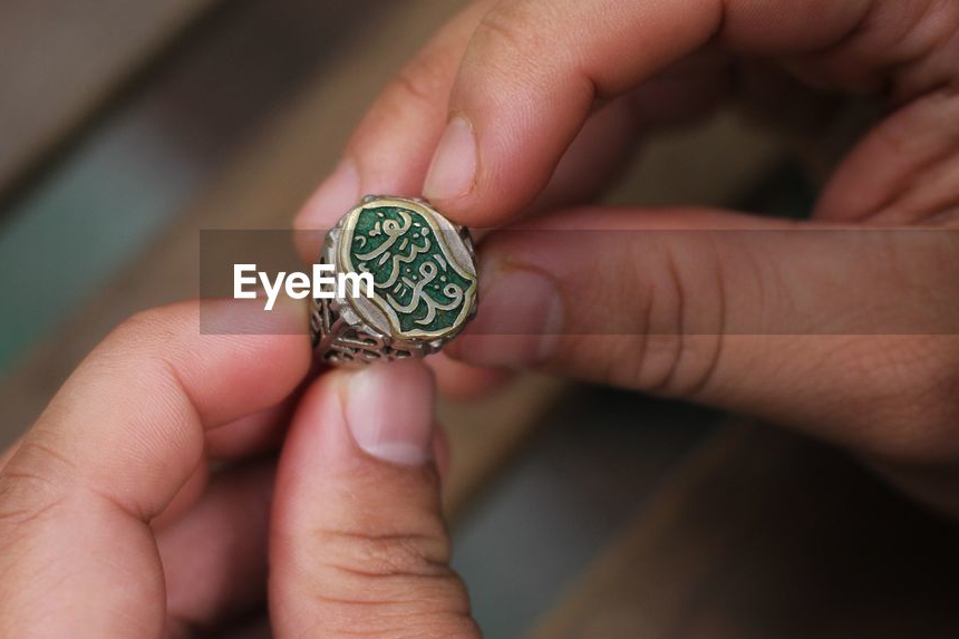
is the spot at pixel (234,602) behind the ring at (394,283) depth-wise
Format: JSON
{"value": true}
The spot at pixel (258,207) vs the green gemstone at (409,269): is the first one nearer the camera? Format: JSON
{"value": false}
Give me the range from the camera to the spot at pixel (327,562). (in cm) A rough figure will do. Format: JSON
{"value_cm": 20}
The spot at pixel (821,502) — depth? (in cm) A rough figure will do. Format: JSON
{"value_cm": 25}
